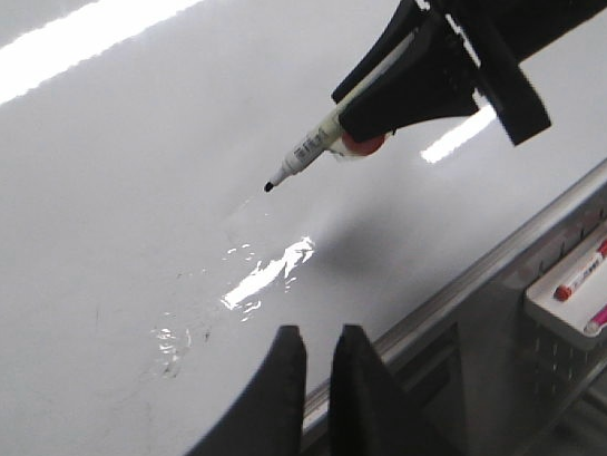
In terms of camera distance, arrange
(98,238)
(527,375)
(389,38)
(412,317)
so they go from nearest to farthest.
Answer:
(389,38) < (98,238) < (412,317) < (527,375)

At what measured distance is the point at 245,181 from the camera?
401 mm

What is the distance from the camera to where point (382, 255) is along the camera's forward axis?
0.429 meters

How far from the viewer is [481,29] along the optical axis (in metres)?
0.243

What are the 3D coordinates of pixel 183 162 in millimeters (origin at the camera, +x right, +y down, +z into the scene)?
(-84, -46, 388)

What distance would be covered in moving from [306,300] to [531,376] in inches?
17.36

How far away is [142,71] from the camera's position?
38.8cm

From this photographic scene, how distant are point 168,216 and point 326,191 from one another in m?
0.120

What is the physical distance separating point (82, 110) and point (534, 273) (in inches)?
19.20

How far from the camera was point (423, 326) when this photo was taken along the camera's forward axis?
0.425 meters

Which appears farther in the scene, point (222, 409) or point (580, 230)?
point (580, 230)

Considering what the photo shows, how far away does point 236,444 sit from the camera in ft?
0.234

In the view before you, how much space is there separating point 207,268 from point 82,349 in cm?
9.1

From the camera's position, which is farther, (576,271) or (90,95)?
(576,271)

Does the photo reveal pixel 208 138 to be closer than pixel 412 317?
Yes

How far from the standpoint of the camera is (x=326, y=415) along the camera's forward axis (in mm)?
387

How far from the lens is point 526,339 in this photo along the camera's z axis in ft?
2.155

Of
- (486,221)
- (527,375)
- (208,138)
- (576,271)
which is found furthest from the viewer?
(527,375)

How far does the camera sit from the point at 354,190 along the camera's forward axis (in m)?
0.430

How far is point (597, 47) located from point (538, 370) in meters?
0.403

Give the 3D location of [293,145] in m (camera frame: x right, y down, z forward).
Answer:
(-0.008, -0.063, 0.418)

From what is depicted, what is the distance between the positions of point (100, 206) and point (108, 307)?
0.065m

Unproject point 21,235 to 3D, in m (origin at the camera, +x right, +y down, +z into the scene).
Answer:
(-0.173, 0.005, 0.347)
